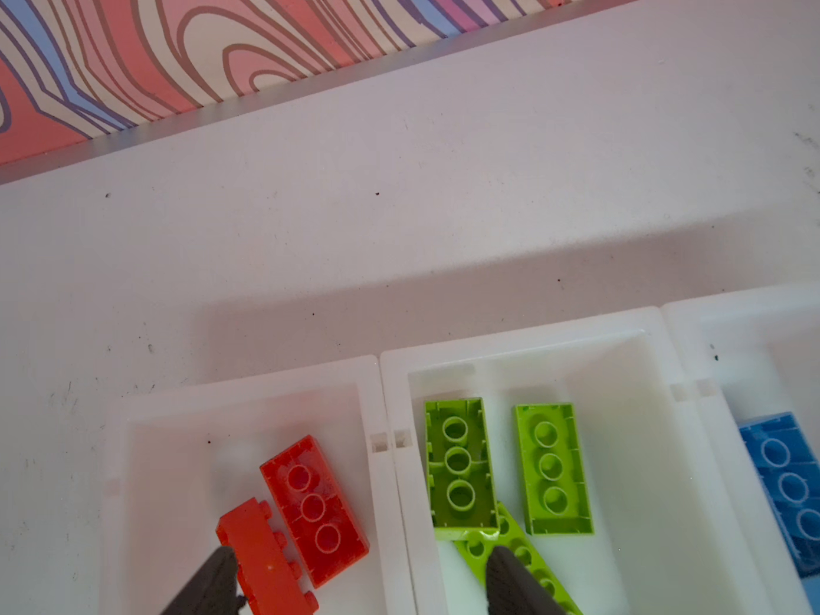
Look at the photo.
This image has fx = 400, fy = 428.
Query: Suppose a toy car drives from the small open-topped white plastic bin located at [682, 581] straight to the photo's right side. Does it have to cross the middle of the photo?
Result: no
Query: Of the left or right border of the picture, which does the lime green lego located at [556, 499] sit away from?
Result: left
Query: Shifting the lime green lego located at [556, 499] which way, left or right in the camera view, would widen the horizontal gap between it and the red rectangular plastic brick located at [331, 543]?
Result: right
